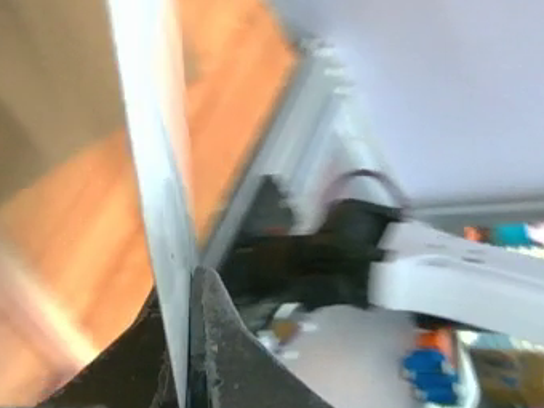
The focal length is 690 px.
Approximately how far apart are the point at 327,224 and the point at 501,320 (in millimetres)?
150

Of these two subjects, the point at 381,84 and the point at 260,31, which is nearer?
the point at 260,31

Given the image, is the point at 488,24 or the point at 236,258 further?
the point at 488,24

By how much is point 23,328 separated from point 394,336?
59.5cm

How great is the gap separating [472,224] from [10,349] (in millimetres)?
687

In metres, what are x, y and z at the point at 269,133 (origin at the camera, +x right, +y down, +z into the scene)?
(-0.005, -0.073, 0.726)

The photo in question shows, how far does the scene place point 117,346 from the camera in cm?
9.5

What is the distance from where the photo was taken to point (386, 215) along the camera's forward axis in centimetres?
58.4

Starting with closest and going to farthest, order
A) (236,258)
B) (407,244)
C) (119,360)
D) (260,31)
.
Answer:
(119,360)
(407,244)
(236,258)
(260,31)

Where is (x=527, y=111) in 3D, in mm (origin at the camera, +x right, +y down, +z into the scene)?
(287, -106, 819)

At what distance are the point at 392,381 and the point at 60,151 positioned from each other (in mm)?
599

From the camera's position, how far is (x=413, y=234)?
1.849 ft

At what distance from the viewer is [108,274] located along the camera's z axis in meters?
0.52

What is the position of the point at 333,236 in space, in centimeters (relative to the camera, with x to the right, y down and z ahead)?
(4.8, 2.6, 56.8)

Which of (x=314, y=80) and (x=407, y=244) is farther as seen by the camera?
(x=314, y=80)

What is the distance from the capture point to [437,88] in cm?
83.5

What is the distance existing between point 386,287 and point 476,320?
69 millimetres

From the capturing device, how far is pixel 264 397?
0.261 feet

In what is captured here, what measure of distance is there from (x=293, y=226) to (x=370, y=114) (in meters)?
0.23

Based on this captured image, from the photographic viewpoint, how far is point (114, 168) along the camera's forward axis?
1.746 ft

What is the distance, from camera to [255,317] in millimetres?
657

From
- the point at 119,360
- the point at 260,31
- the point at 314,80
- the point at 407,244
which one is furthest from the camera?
the point at 314,80

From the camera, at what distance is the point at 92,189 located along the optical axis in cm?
51.1
